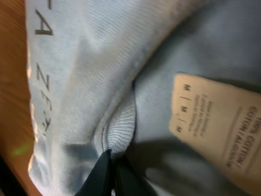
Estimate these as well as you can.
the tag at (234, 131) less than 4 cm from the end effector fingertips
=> Nope
